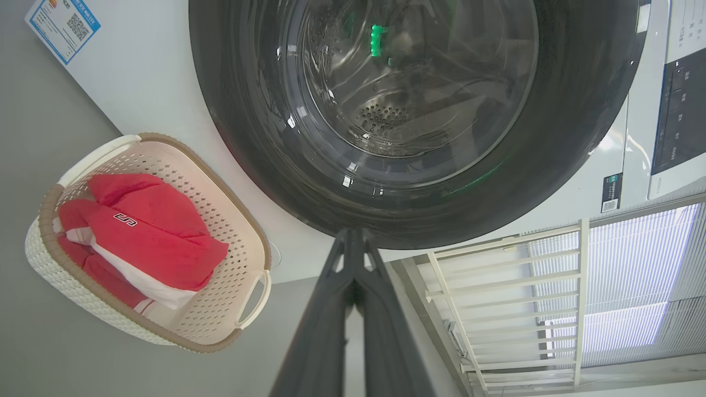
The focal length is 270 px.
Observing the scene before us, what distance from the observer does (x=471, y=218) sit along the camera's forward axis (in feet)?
1.194

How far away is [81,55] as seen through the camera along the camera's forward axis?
35.3cm

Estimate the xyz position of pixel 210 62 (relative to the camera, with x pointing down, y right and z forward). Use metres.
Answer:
(-0.147, -0.160, 0.301)

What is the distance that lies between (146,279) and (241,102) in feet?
0.810

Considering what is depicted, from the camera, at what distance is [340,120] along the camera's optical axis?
1.319 ft

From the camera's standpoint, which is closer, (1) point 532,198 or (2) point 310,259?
(1) point 532,198

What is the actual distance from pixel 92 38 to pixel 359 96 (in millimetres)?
364

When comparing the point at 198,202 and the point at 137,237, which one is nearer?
the point at 137,237

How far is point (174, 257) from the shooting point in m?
0.349

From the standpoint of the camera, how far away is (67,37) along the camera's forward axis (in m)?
0.341

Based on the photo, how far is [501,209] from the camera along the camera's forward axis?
346 millimetres

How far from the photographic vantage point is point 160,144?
0.379 meters

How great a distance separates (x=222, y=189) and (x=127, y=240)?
0.149 meters

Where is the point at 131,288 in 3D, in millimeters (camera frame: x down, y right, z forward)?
(120, -274, 326)

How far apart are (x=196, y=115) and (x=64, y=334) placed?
32.5 cm

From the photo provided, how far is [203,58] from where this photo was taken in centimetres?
30.0

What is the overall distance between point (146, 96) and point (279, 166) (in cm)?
21.5

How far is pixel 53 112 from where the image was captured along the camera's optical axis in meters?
0.364

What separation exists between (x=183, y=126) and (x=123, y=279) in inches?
8.51

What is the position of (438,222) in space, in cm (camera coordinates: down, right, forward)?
(4.3, 12.0, 38.0)
